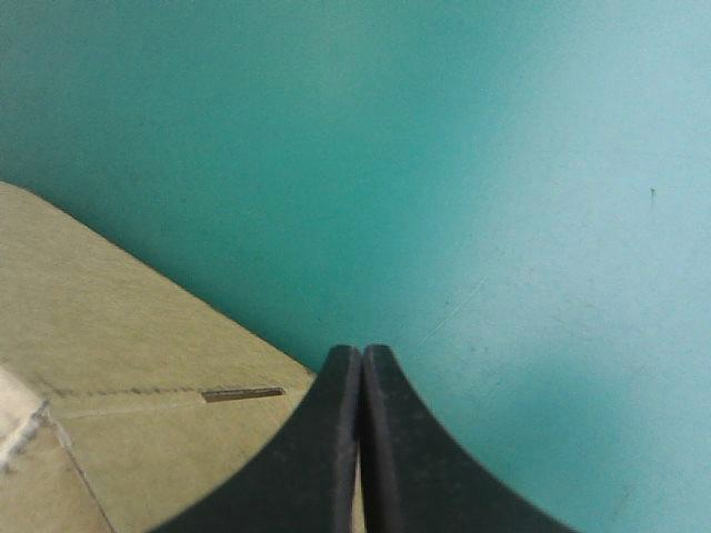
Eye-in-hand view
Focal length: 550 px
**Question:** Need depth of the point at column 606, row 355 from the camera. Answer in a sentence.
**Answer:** The estimated depth of the point at column 606, row 355 from the camera is 27 cm.

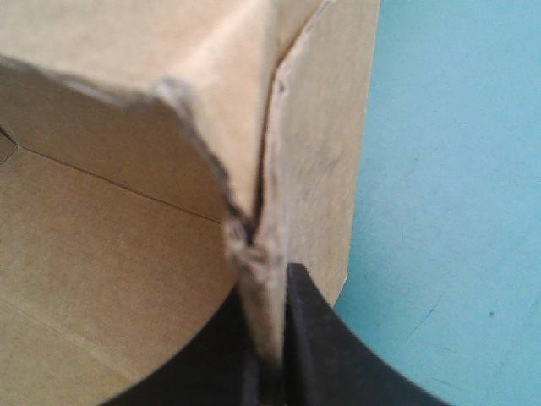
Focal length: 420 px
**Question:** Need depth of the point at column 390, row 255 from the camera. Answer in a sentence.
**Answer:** The estimated depth of the point at column 390, row 255 from the camera is 30 cm.

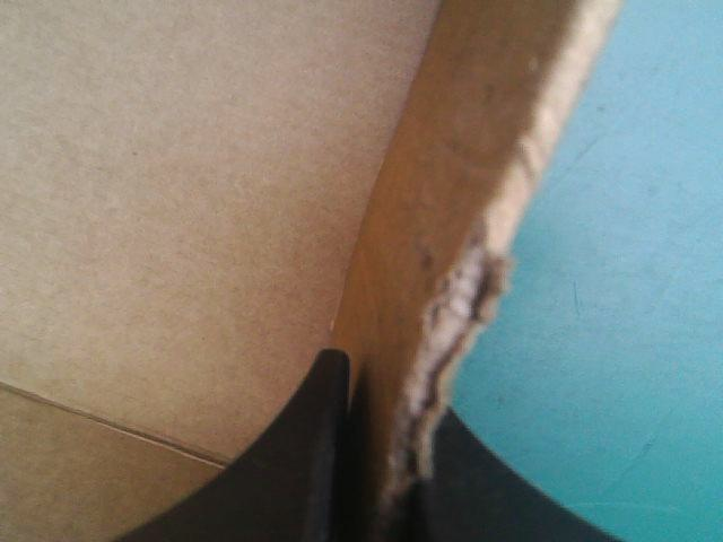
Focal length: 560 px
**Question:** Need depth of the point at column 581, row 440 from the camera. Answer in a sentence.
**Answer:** The estimated depth of the point at column 581, row 440 from the camera is 18 cm.

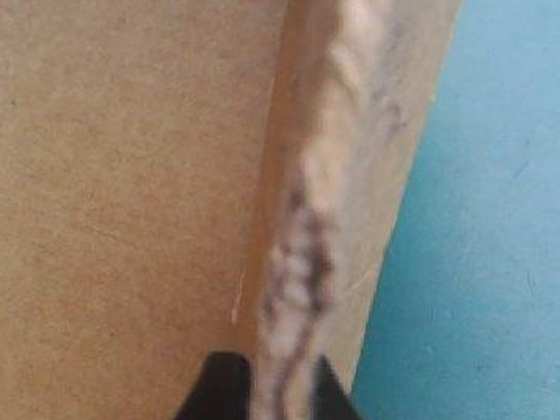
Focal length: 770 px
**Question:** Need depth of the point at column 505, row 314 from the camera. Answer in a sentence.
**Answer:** The estimated depth of the point at column 505, row 314 from the camera is 31 cm.

